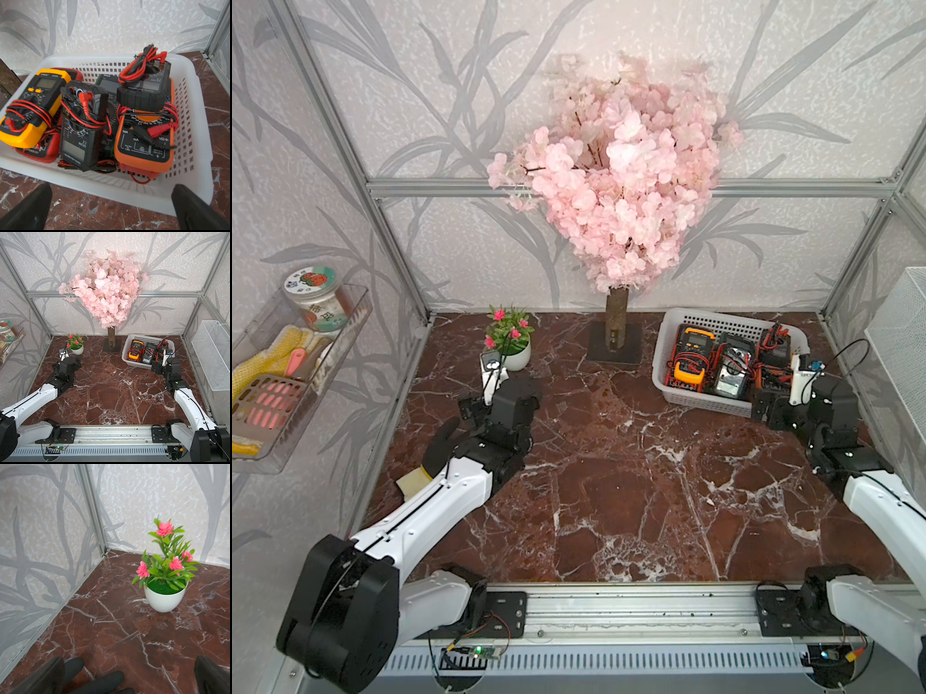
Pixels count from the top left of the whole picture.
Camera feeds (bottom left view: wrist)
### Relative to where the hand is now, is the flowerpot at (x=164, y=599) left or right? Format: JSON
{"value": "right"}

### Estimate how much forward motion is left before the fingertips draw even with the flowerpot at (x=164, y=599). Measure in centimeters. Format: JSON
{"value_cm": 17.3}

